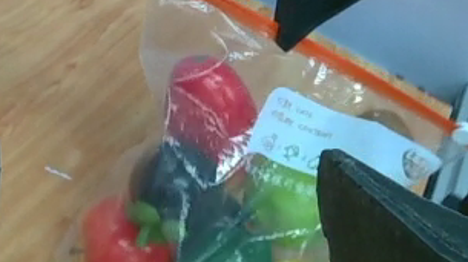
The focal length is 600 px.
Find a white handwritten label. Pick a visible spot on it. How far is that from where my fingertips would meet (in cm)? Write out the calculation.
Where the fingertips would meet: at (155, 155), depth ≈ 14.9 cm
White handwritten label: at (293, 129), depth ≈ 42.2 cm
Ahead = object depth - fingertip depth = 42.2 - 14.9 = 27.3 cm
Right of the fingertips ≈ 9.6 cm
Down from the fingertips ≈ 1.6 cm
Total distance = √(ahead² + right² + down²) = √(27.3² + 9.6² + 1.6²) = 29.0 cm
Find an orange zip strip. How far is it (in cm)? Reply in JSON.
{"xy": [238, 13], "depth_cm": 41.8}
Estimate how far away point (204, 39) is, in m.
0.425
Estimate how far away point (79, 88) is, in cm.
61.0
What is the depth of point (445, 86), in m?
0.788
